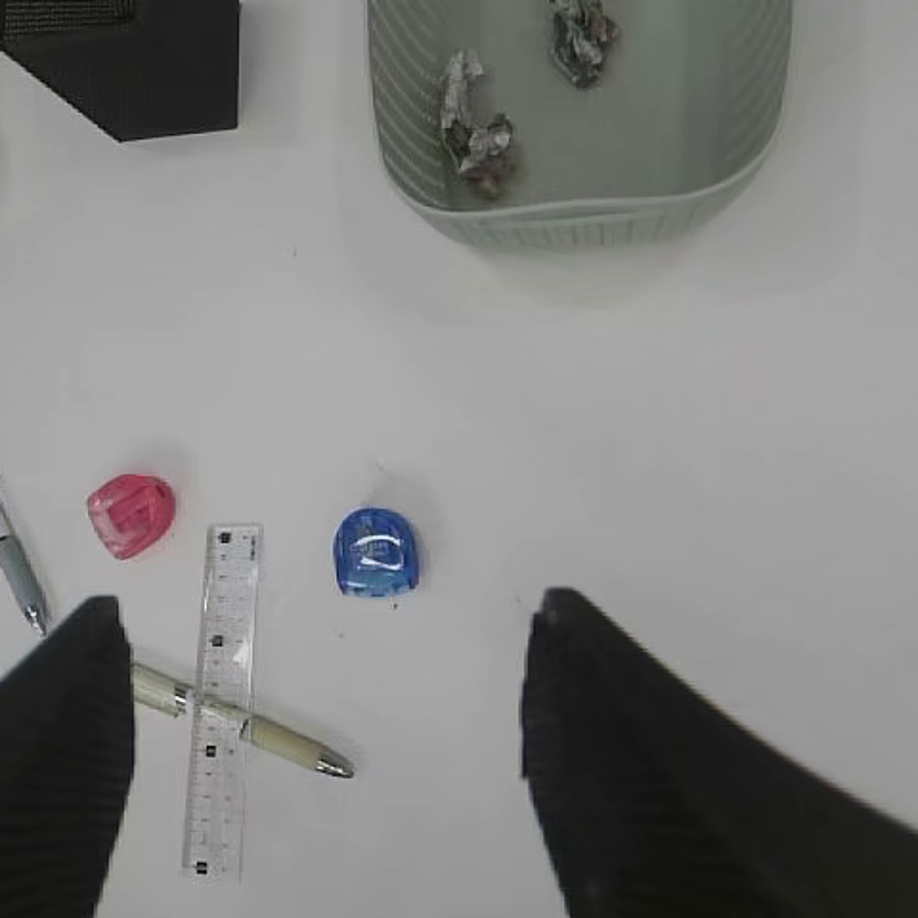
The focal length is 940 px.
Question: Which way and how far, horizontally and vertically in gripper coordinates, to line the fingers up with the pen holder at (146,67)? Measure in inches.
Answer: Left by 2.9in, then up by 1.7in

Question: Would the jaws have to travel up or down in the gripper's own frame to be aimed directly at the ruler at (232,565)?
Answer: Down

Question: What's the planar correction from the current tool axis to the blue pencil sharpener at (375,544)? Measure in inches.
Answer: Right by 1.1in, then down by 6.0in

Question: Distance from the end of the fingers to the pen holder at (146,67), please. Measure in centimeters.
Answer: 36.7cm

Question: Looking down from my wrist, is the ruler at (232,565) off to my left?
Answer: Yes

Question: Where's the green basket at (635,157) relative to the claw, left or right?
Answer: Right

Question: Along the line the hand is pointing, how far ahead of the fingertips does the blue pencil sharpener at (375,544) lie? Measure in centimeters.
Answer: 26.5cm

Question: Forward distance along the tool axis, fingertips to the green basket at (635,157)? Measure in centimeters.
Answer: 33.5cm

